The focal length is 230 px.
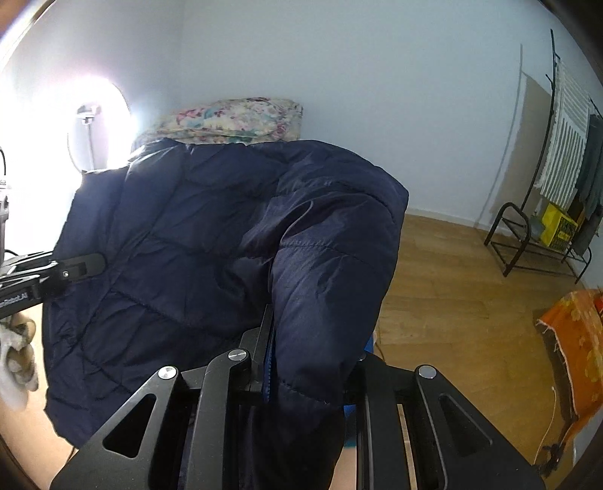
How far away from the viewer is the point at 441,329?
77.0 cm

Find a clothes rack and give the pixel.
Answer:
[525,245]

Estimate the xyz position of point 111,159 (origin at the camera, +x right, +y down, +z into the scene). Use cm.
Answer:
(-48.8, -24.0, 42.8)

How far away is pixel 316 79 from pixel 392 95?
45.5 centimetres

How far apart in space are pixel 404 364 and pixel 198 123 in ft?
4.064

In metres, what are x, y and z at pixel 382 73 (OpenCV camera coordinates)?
(0.487, -1.018, 0.975)

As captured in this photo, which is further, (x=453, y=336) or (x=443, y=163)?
(x=443, y=163)

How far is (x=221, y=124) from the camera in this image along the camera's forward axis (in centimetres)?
84.5

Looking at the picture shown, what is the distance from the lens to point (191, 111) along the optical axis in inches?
31.95

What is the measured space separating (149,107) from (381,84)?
1300mm

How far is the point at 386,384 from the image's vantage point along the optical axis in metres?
0.061

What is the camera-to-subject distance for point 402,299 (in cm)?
89.4

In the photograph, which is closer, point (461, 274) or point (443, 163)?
point (461, 274)

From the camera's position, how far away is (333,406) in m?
0.063

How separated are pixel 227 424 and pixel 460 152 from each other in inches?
68.55

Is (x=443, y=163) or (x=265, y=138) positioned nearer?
(x=265, y=138)

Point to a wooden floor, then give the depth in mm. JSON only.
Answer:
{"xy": [452, 286], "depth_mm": 957}

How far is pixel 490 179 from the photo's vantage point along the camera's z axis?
1247 mm

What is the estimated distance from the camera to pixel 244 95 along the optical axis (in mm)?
1119
